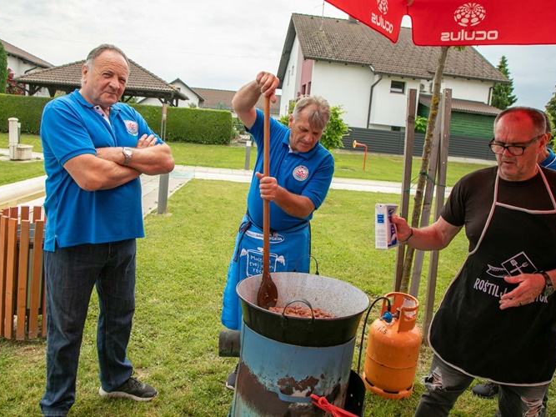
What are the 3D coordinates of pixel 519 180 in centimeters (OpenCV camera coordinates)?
(115, -13, 218)

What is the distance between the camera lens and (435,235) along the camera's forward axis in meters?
2.60

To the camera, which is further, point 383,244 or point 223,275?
point 223,275

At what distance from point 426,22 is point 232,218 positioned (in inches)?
221

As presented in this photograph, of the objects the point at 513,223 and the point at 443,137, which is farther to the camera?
the point at 443,137

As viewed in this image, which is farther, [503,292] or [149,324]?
[149,324]

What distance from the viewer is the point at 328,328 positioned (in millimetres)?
1942

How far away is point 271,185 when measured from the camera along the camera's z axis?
2457 millimetres

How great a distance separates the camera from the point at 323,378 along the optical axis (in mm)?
2031

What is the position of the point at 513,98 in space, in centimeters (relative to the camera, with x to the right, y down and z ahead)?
(2497, -1164, 4874)

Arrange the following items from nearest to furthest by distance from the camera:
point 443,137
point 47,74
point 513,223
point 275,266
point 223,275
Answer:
1. point 513,223
2. point 275,266
3. point 443,137
4. point 223,275
5. point 47,74

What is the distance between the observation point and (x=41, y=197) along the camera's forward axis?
8.81m

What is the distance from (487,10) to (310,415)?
2754 millimetres

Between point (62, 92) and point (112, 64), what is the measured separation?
27510mm

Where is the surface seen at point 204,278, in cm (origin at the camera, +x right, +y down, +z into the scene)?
(-83, 79, 516)

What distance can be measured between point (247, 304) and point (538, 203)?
1411 mm

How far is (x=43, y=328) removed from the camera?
11.4ft

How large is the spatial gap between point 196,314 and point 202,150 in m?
17.6

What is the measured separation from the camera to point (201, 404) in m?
2.93

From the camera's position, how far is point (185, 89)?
2340 inches

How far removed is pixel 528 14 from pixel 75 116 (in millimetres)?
2840

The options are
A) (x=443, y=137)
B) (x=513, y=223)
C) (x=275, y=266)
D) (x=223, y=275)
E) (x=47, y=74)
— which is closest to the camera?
(x=513, y=223)

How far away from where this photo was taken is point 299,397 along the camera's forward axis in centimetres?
202
